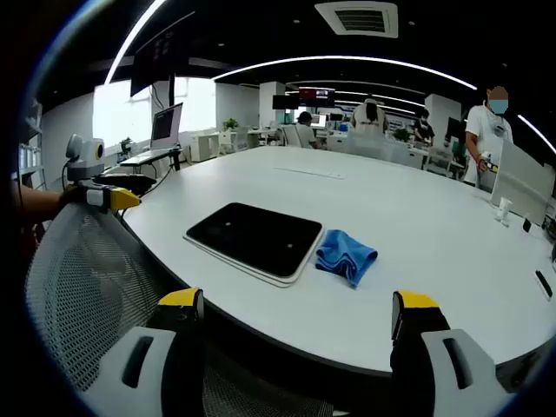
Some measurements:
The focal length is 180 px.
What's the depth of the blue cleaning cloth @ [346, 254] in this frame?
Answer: 0.227 meters
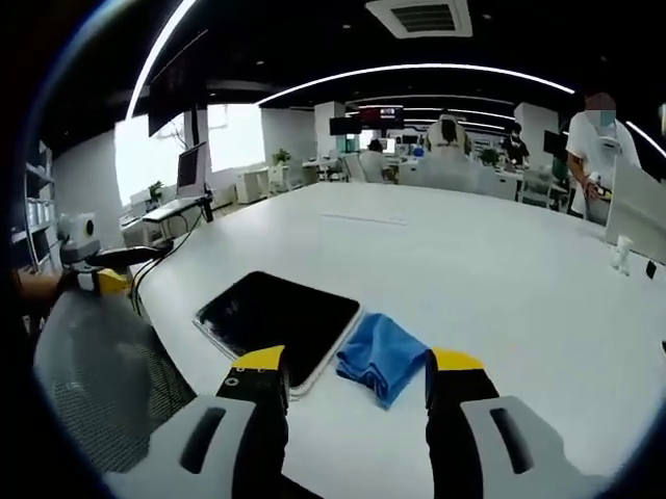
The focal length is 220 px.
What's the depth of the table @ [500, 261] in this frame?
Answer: 0.373 meters
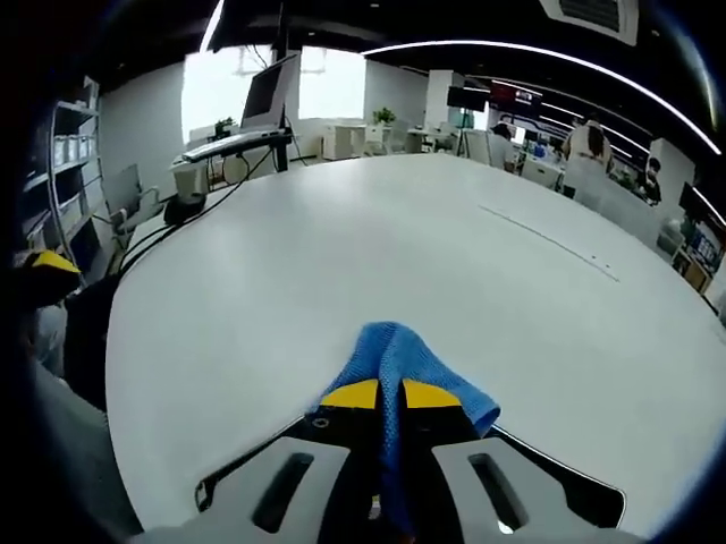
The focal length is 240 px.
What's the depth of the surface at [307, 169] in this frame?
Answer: 0.577 meters
